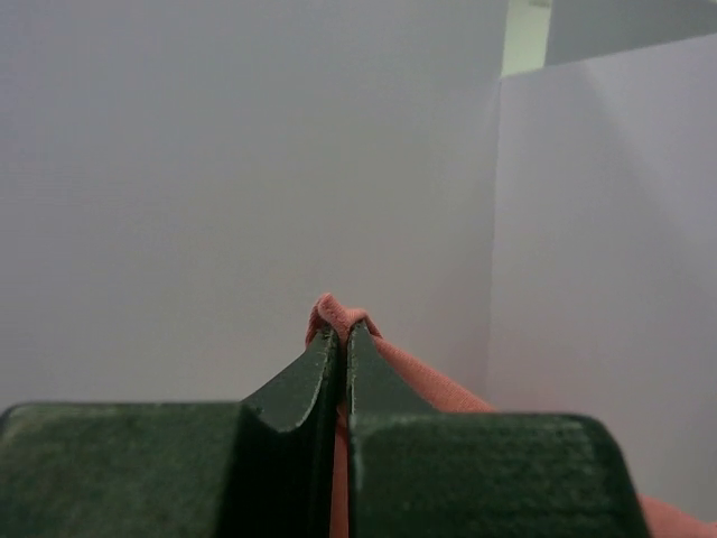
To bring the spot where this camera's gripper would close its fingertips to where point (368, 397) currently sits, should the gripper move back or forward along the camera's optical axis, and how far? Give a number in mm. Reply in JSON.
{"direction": "back", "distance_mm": 64}

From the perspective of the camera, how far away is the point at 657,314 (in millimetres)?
819

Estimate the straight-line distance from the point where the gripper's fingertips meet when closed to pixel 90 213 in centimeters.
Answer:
60.5

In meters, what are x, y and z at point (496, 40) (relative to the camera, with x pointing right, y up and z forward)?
(0.293, 0.518, 0.968)

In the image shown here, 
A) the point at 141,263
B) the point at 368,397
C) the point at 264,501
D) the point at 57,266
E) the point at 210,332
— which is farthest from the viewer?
the point at 210,332

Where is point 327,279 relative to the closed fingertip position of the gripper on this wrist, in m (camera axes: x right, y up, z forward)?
(-0.066, 0.011, 0.702)

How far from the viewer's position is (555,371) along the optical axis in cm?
102.4

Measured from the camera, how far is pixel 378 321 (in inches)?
37.20

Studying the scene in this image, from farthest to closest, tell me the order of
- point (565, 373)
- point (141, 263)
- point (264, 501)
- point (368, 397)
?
point (565, 373) → point (141, 263) → point (368, 397) → point (264, 501)

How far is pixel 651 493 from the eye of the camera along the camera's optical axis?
2.898 feet

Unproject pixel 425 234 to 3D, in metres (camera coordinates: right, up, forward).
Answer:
(0.131, 0.083, 0.968)

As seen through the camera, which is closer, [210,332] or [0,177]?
[0,177]

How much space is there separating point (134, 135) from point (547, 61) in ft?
3.01

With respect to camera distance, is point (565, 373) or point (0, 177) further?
point (565, 373)

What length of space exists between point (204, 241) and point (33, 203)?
227mm

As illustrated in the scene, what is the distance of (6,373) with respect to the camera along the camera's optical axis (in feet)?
1.93

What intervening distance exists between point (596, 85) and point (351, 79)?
0.48 meters

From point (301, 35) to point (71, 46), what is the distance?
33.7 cm

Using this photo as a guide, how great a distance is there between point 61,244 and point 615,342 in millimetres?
999

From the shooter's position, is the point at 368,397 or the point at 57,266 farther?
the point at 57,266

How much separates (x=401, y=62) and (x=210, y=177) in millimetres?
435

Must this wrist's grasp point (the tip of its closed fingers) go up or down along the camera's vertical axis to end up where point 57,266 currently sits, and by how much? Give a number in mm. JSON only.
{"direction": "up", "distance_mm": 33}

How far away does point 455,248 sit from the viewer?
1031 mm

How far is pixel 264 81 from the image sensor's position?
70.6cm

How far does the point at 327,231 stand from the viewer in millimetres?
828

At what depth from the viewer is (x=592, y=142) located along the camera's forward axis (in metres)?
0.86

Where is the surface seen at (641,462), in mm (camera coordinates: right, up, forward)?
(567, -390, 888)
